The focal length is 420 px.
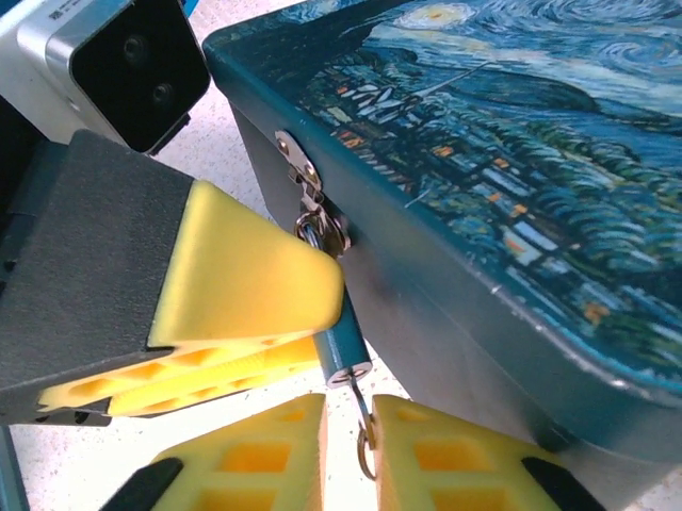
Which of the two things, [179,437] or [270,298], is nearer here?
[270,298]

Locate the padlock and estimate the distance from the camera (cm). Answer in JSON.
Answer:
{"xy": [340, 347], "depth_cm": 9.0}

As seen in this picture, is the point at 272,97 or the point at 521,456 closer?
the point at 521,456

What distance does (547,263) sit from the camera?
0.057 meters

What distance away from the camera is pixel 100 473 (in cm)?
29.5

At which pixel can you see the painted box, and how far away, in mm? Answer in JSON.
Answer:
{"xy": [512, 160], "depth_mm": 74}

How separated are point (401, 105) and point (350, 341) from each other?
53 millimetres

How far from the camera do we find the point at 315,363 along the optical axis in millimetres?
115

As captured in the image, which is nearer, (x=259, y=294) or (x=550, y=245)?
(x=550, y=245)

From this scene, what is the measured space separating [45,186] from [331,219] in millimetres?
67

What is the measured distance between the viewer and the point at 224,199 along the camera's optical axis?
85mm

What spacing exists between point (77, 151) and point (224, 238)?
41 mm

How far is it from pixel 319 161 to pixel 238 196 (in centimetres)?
25.0

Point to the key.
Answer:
(363,411)

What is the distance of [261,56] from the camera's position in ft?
0.404

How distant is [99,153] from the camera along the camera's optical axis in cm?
9.0

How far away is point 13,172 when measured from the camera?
0.313 feet

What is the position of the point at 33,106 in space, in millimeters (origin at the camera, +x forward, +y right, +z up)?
(122, -92, 45)

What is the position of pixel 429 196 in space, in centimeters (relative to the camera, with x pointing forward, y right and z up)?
(7.2, 1.5, 1.1)

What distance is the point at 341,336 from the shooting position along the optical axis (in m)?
0.091
